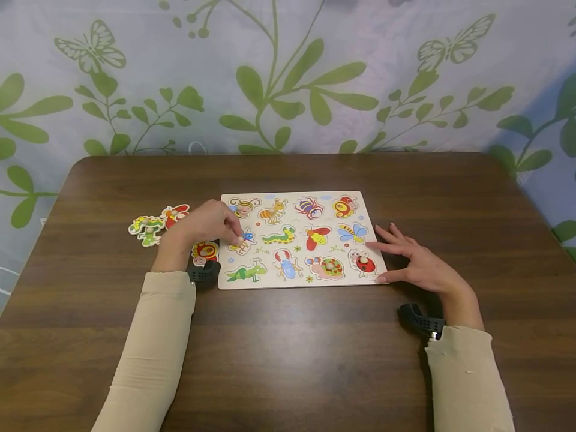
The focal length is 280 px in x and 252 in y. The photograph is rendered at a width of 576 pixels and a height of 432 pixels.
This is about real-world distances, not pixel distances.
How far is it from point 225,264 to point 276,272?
3.64 inches

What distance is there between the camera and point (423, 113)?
64.9cm

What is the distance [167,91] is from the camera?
0.53 meters

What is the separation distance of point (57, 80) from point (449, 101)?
0.76 m

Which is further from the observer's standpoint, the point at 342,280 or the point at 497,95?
the point at 497,95

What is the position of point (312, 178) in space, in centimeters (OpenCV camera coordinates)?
(5.4, -9.4, 64.3)

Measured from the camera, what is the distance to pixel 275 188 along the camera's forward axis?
0.61 metres

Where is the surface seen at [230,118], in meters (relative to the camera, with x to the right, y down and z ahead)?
(-0.123, -0.228, 0.584)

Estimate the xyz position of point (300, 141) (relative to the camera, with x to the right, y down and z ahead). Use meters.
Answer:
(0.026, -0.192, 0.663)

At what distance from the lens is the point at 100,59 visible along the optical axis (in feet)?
1.50

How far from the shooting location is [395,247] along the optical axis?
513 millimetres

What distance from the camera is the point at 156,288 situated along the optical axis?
0.38m

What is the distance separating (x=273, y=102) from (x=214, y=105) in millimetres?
118

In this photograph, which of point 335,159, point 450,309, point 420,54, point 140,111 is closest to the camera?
point 450,309

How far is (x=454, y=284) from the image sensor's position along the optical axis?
44.8cm

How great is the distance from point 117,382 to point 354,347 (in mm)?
334

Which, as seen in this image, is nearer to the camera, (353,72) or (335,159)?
(353,72)

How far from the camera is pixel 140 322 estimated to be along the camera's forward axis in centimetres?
36.4

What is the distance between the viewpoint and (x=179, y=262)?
15.78 inches

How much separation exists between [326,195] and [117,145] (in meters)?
0.52

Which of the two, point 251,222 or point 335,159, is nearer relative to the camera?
point 251,222

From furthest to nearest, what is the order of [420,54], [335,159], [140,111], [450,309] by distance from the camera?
[335,159], [140,111], [420,54], [450,309]

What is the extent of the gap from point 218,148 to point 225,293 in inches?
15.40
